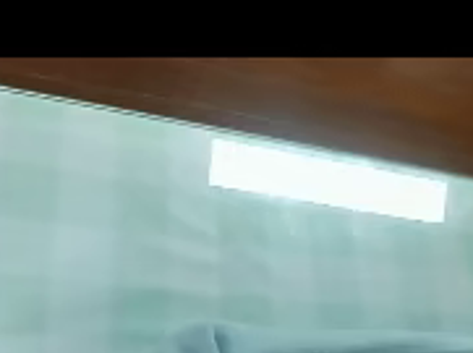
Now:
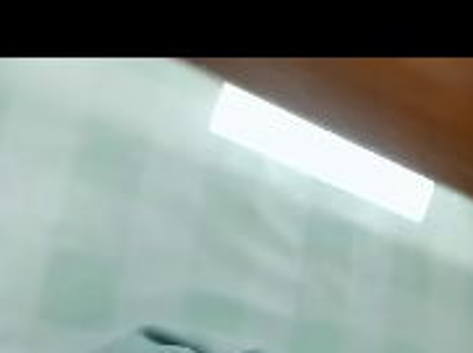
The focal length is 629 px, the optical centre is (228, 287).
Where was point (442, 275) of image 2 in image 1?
[363, 239]
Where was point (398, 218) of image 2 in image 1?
[309, 197]
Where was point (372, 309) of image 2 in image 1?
[296, 277]
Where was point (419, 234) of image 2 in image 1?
[332, 207]
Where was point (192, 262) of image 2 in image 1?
[115, 261]
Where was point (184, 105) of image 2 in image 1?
[89, 138]
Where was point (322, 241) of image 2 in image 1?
[237, 227]
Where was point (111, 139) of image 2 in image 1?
[28, 175]
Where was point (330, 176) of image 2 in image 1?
[235, 172]
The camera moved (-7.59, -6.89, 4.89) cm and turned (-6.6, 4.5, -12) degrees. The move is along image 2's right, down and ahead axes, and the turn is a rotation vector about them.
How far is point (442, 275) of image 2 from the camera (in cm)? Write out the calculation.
In image 1: (363, 239)
Lens distortion: small
Corrected for the turn = (363, 239) rotated by (6.6, -4.5, 12) degrees = (328, 191)
Parallax in x = 328 - 442 = -114 px
Pixels from centre = 328 - 228 = 100 px
Depth = (focal length × move right - pixels from centre × move ahead) / parallax = (629 × (-7.59) - 100 × 4.89) / (-114) = (-4774.11 - 489) / (-114) = -5263.11 / (-114) = 46.2 cm
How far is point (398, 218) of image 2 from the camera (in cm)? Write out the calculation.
In image 1: (309, 197)
Lens distortion: small
Corrected for the turn = (309, 197) rotated by (6.6, -4.5, 12) degrees = (285, 137)
Parallax in x = 285 - 398 = -113 px
Pixels from centre = 285 - 228 = 57 px
Depth = (focal length × move right - pixels from centre × move ahead) / parallax = (629 × (-7.59) - 57 × 4.89) / (-113) = (-4774.11 - 278.73) / (-113) = -5052.84 / (-113) = 44.7 cm
